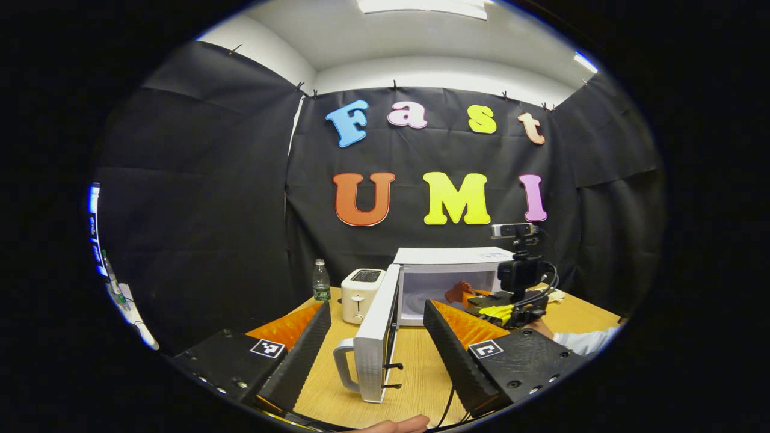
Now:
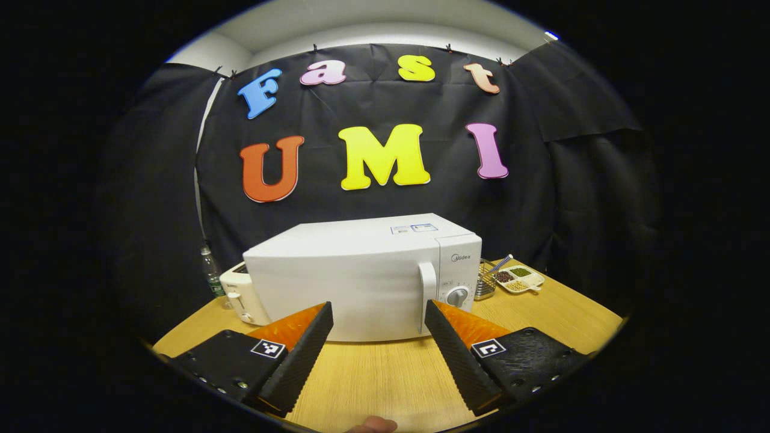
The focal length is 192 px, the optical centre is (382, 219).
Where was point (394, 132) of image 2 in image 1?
[465, 179]
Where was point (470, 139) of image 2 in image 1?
[521, 188]
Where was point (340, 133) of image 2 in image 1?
[425, 176]
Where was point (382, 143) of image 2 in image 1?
[457, 188]
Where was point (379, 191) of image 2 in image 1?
[452, 227]
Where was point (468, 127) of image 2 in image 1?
[520, 178]
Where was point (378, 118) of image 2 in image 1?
[454, 165]
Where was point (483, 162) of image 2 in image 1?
[529, 207]
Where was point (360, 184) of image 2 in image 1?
[439, 220]
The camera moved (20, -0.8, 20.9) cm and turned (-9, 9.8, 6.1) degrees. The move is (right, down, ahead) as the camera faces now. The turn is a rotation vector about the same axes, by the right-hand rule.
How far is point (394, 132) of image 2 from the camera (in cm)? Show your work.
Same point in image 1: (465, 179)
Lens distortion: too large to triangulate
Depth by eye ≈ 71.7 cm
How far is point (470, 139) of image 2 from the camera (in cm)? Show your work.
Same point in image 1: (521, 188)
Lens distortion: too large to triangulate
Depth by eye ≈ 72.5 cm
